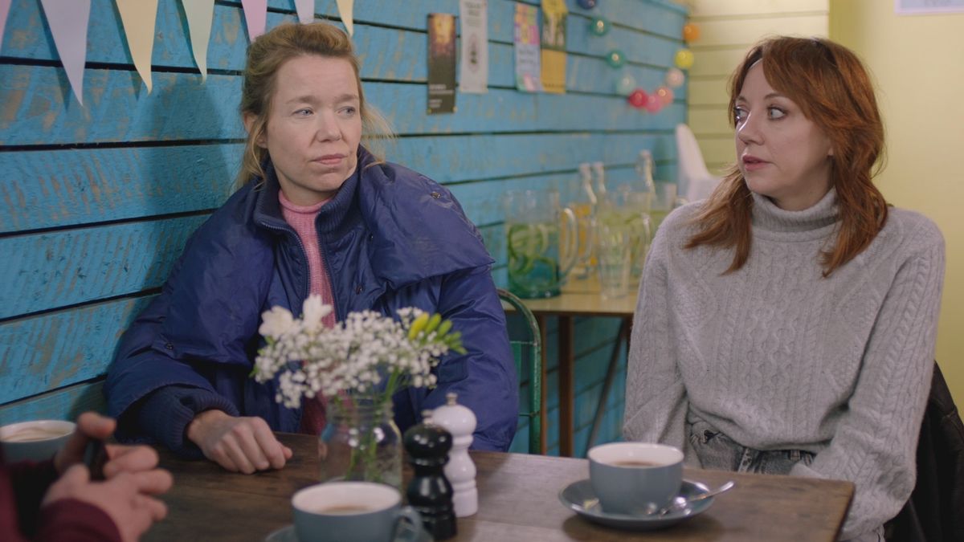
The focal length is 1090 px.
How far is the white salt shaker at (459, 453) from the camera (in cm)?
134.0
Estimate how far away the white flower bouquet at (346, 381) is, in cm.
122.9
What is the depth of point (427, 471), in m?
1.26
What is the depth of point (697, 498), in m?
1.33
